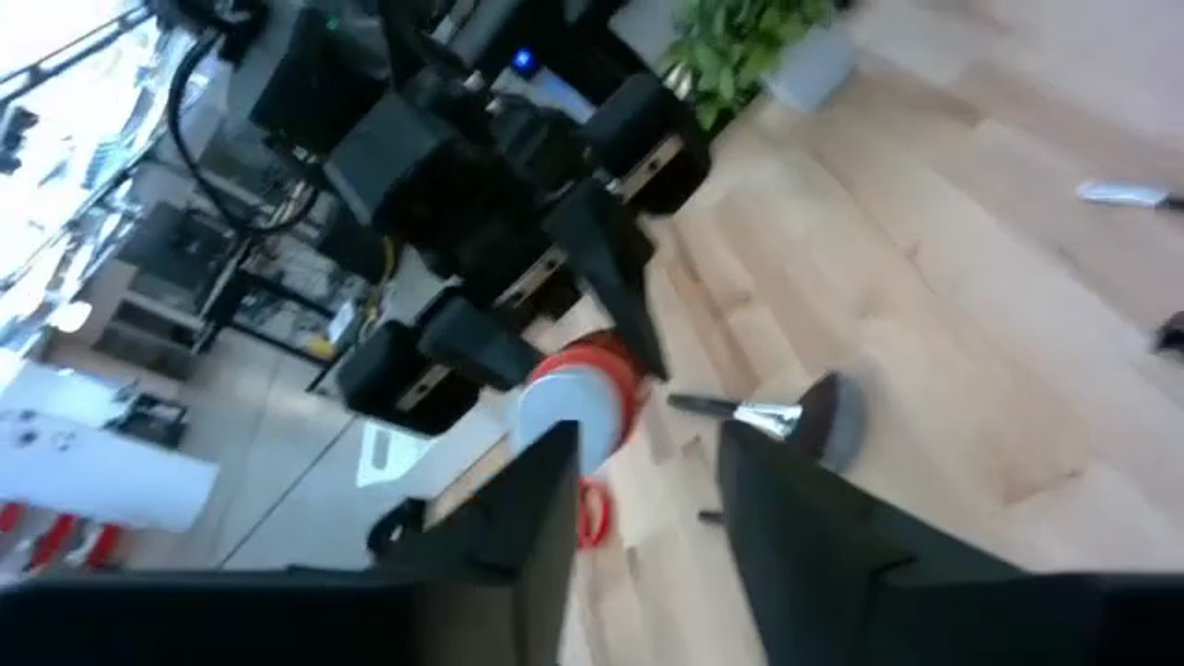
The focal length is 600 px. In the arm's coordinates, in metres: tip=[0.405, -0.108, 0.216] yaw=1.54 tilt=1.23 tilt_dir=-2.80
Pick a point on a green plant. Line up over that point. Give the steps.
Green plant: at (733, 34)
Going straight down, the gripper lands at: (1056, 661)
Gap right in the image ≈ 0.001 m
Gap up in the image ≈ 0.384 m
Image right, in the arm's axes = (cos(yaw), sin(yaw)) = (cos(1.54), sin(1.54)) = (0.031, 1.000)
Image up, in the arm's axes = (-sin(yaw), cos(yaw)) = (-1.000, 0.031)
Move = gap right × image right + gap up × image up = 0.001 × (0.031, 1.000) + 0.384 × (-1.000, 0.031) = (-0.384, 0.013) m
Goal = tip + move = (0.405, -0.108) + (-0.384, 0.013) = (0.021, -0.095) m
Distance to move = √((-0.384)² + 0.013²) = 0.384 m
Lined up to begin with (within 0.02 m)? 0.384 ≥ 0.02, so no
